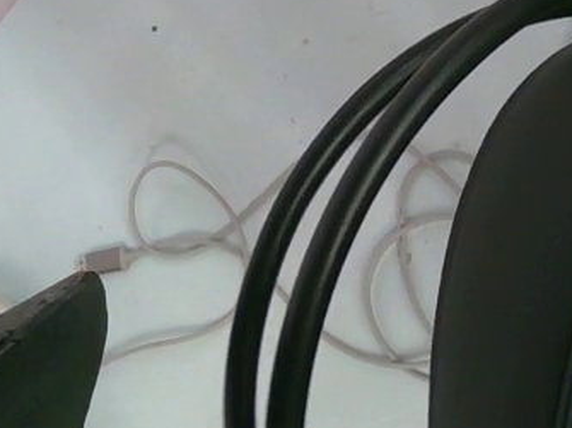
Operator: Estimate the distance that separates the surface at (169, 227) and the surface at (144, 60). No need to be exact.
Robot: 0.14 m
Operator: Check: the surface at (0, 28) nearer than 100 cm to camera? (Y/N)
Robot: Y
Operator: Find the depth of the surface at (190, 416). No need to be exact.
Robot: 0.53 m
